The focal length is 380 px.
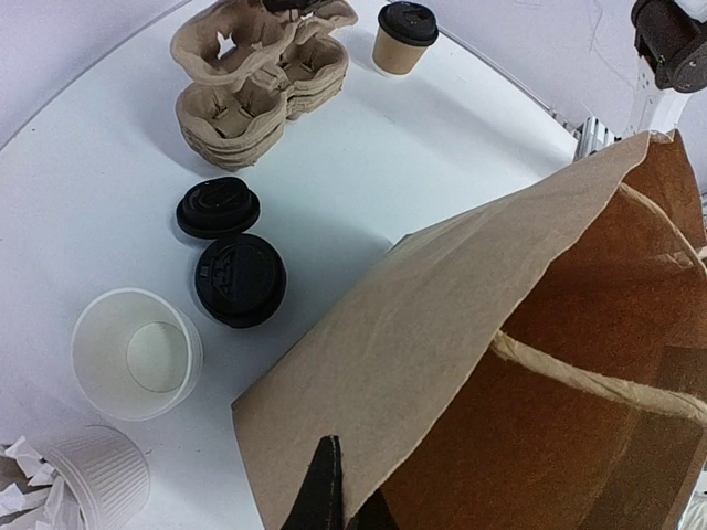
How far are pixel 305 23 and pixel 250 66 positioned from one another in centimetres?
8.0

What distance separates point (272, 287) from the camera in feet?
1.153

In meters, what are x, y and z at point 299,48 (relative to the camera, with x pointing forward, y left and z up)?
(0.419, 0.054, 0.264)

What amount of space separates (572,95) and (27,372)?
0.957m

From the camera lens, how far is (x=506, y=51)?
602 mm

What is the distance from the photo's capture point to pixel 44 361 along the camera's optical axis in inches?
12.03

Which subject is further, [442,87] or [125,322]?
[442,87]

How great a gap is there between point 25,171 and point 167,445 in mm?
385

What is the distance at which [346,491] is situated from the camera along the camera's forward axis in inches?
2.65

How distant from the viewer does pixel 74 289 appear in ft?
1.108

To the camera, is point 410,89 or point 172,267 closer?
point 172,267

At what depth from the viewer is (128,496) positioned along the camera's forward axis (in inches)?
9.35

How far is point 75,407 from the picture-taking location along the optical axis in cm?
30.1

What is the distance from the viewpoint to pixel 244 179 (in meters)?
0.424

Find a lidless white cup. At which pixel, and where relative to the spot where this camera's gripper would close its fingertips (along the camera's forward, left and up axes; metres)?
(134, 353), offset (0.196, 0.184, -0.031)

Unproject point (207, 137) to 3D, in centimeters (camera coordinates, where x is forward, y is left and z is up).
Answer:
(33.9, 13.3, 11.9)

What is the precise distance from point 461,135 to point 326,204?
0.247 m

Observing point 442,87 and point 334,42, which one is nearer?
point 334,42
